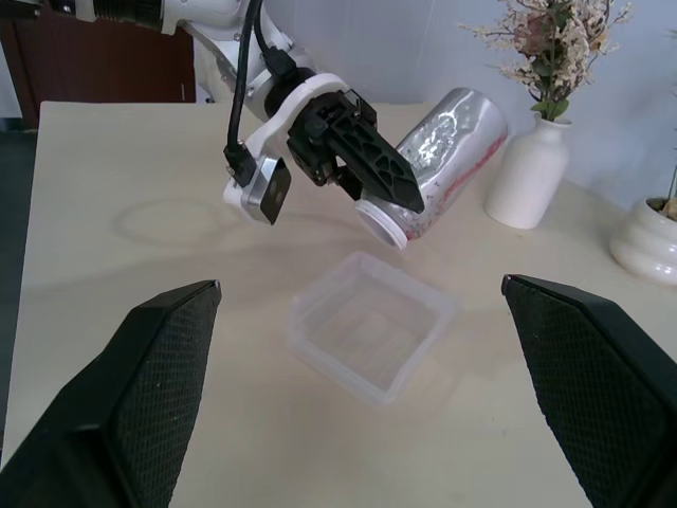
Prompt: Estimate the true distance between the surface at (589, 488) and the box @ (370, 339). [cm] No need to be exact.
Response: about 28 cm

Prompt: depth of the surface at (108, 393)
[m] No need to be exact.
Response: about 0.06 m

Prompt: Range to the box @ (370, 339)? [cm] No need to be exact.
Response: about 35 cm

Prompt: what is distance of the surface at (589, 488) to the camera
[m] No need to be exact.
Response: about 0.07 m

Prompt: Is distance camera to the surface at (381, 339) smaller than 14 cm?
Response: no

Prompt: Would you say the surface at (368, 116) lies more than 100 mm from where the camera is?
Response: yes

